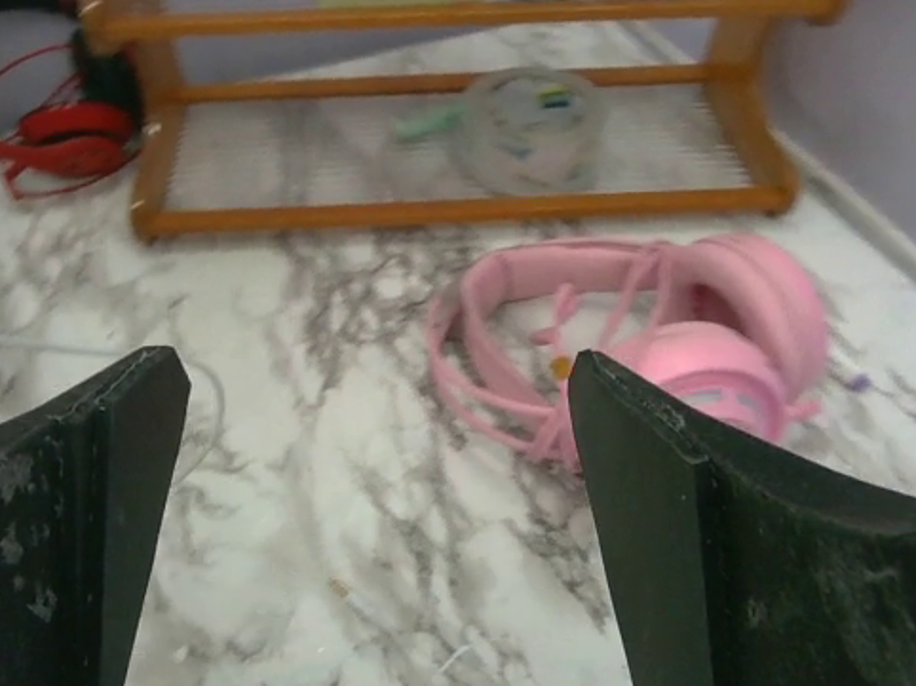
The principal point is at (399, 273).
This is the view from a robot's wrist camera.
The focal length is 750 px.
Q: I need the 3D location of the ear cup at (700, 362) in the camera's coordinate frame (x right, y up, z forward). What is it in cm?
A: (14.5, -4.3, 35.7)
Q: Vector, fingertips to the pink headphones, camera axes x right, y up, z forward, cm.
A: (17.1, -1.5, 21.8)
